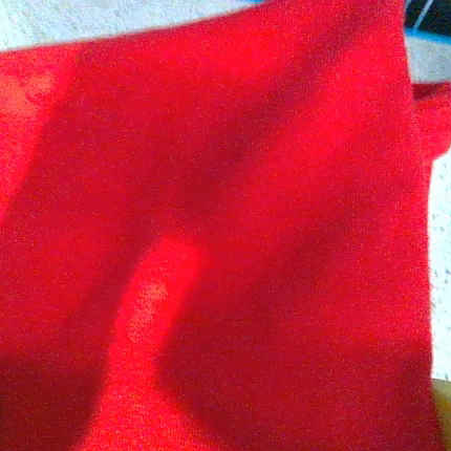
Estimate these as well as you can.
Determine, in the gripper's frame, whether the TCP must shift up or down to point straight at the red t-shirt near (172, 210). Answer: Up.
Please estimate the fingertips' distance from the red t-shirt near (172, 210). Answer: 5.0 centimetres.
